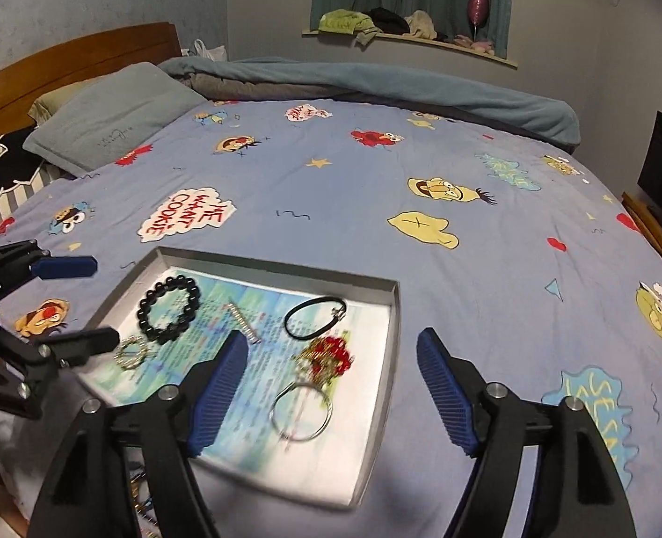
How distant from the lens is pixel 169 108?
82.8 centimetres

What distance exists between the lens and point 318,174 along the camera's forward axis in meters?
0.502

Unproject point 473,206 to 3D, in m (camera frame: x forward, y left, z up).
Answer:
(0.423, -0.234, 0.101)

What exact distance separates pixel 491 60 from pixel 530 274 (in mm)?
2098

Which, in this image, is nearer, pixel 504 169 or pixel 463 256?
pixel 463 256

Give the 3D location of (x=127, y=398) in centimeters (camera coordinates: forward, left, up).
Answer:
(19.6, 18.7, -12.1)

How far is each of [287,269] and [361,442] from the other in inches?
6.82

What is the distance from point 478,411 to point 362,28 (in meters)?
2.250

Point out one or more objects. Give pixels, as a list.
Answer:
- black hair tie (315, 316)

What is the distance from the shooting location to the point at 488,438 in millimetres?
59

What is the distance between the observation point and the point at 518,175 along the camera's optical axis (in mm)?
530

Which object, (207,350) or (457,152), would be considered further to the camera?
(457,152)

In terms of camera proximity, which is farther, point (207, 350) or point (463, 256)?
point (463, 256)

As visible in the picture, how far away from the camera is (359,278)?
264mm

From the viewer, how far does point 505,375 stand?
0.697 ft

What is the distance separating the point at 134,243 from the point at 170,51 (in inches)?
63.37

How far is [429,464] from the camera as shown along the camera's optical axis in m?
0.165

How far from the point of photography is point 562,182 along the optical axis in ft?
1.745
